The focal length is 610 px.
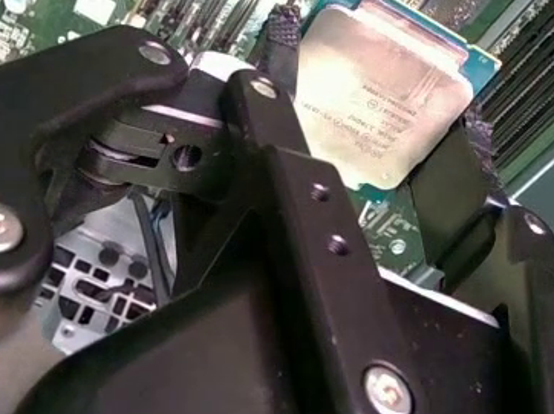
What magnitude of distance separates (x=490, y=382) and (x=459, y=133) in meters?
0.075

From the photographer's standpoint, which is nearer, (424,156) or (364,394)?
(364,394)

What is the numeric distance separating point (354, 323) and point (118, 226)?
27.1 centimetres

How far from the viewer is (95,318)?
31.5 centimetres

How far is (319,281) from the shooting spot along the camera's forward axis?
71 millimetres

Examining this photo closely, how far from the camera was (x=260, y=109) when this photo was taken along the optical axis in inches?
4.04

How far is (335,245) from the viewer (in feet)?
0.259

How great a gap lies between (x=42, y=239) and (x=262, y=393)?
28mm

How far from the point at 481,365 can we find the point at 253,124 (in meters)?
0.049

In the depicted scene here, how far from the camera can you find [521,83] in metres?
0.228

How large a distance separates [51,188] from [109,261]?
24.9 centimetres

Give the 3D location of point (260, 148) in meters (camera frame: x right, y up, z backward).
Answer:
(-0.002, 0.009, -0.092)

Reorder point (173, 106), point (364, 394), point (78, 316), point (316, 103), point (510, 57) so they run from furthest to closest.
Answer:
1. point (78, 316)
2. point (510, 57)
3. point (316, 103)
4. point (173, 106)
5. point (364, 394)

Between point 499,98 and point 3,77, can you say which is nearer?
point 3,77

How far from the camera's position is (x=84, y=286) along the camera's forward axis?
12.58 inches

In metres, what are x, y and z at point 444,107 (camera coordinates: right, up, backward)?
(0.040, 0.024, -0.141)

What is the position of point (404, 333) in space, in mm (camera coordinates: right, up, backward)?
(17, -17, -81)

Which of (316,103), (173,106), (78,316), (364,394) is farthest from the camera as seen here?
(78,316)

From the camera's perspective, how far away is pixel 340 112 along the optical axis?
145 mm

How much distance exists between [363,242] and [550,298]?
0.111 feet

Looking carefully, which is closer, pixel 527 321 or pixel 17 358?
pixel 17 358

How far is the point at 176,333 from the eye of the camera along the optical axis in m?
0.066

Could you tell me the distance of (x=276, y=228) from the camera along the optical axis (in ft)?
0.261
